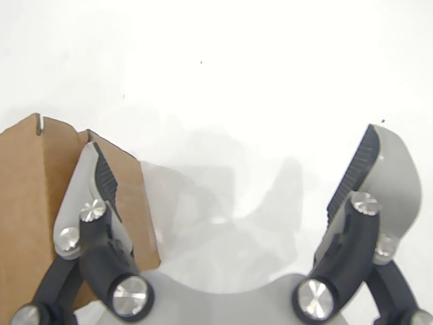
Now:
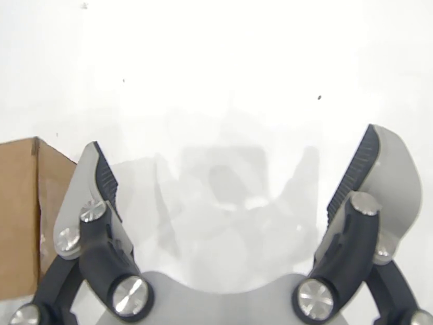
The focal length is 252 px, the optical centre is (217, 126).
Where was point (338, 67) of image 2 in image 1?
[402, 98]
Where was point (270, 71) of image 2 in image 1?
[343, 88]
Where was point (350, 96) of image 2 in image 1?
[410, 126]
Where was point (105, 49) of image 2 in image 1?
[187, 29]
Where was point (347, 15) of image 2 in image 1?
[413, 57]
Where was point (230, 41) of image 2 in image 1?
[309, 52]
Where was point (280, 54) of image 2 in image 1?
[354, 74]
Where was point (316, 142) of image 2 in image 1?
hidden
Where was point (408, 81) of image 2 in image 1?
out of view
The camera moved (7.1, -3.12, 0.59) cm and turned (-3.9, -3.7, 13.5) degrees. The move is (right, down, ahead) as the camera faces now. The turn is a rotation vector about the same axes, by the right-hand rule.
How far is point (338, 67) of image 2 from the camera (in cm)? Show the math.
Same point in image 1: (402, 98)
Lens distortion: small
Without the rotation = (402, 98) rotated by (3.9, 3.7, -13.5) degrees = (417, 31)
Parallax in x = 417 - 338 = 79 px
Pixels from centre = 417 - 217 = 200 px
Depth = (focal length * move right - pixels from centre * move ahead) / parallax = (252 * 7.1 - 200 * 0.59) / 79 = (1789.2 - 118) / 79 = 1671.2 / 79 = 21.2 cm
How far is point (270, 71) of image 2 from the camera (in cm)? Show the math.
Same point in image 1: (343, 88)
Lens distortion: small
Without the rotation = (343, 88) rotated by (3.9, 3.7, -13.5) degrees = (351, 37)
Parallax in x = 351 - 270 = 81 px
Pixels from centre = 351 - 217 = 134 px
Depth = (focal length * move right - pixels from centre * move ahead) / parallax = (252 * 7.1 - 134 * 0.59) / 81 = (1789.2 - 79.06) / 81 = 1710.14 / 81 = 21.1 cm
